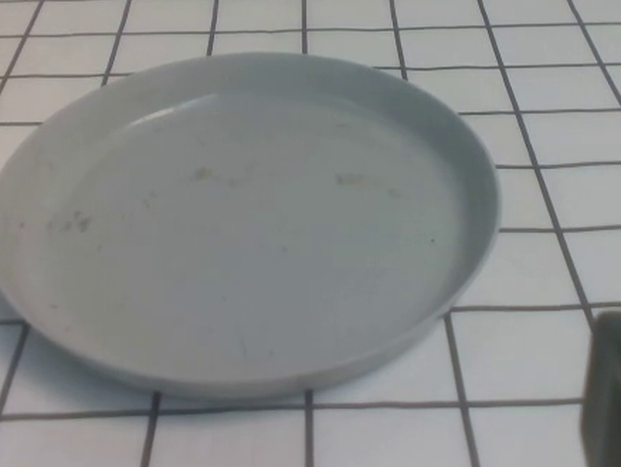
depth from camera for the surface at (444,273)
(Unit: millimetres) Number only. 315
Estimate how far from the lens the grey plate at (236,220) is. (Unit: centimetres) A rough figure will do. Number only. 34
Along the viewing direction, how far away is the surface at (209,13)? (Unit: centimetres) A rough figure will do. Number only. 47
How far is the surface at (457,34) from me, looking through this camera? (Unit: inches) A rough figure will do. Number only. 18
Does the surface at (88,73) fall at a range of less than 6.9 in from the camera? no
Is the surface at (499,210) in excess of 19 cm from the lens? yes
